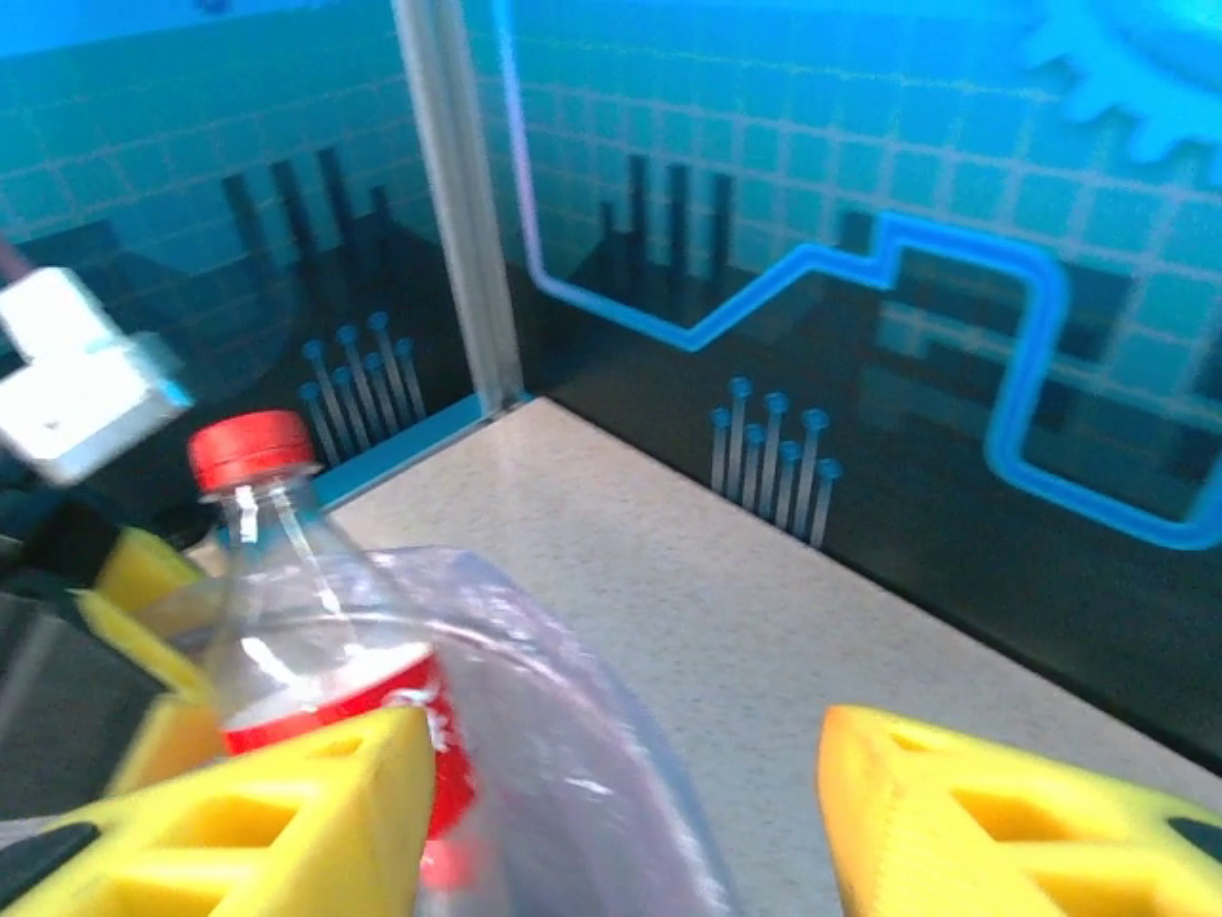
(1) If this photo were printed on thin paper and viewed from the printed side, on which side would the bottle located at (319,640) be: left or right?
Solution: left
(2) Would it be wrong to say the red cap located at (235,449) is in the left half of the picture?
Solution: no
